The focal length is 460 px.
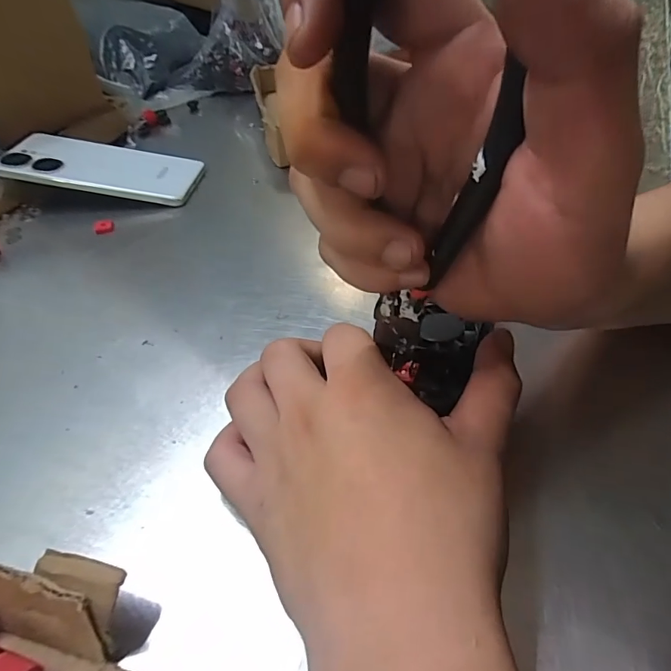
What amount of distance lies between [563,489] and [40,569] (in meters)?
0.276

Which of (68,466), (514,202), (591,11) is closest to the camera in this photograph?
(591,11)

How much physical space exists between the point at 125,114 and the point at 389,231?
0.512 m

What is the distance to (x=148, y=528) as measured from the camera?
0.409 meters

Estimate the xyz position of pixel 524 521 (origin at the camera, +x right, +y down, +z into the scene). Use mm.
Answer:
(120, 118, 289)

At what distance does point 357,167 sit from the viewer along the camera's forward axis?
12.8 centimetres

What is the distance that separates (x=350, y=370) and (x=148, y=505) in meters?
0.322

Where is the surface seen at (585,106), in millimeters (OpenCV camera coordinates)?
(53, -49, 96)

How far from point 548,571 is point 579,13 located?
0.947 feet

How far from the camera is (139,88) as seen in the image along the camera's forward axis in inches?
23.01

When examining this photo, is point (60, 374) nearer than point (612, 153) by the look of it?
No

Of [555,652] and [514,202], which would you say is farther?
[555,652]

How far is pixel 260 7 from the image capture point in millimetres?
569

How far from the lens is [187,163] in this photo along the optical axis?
446 mm

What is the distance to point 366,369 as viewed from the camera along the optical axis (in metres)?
0.180

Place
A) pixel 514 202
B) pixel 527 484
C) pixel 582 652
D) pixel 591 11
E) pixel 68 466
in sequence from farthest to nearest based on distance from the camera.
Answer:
pixel 68 466
pixel 527 484
pixel 582 652
pixel 514 202
pixel 591 11

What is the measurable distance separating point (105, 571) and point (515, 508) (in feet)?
0.774

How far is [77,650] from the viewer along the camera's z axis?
0.553ft

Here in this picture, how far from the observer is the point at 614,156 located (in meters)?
0.102

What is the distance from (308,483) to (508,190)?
0.111 meters

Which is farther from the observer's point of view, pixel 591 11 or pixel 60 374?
pixel 60 374

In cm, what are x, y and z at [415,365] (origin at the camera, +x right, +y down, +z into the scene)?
(3.8, 1.4, 21.5)

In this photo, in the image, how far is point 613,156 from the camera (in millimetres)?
102
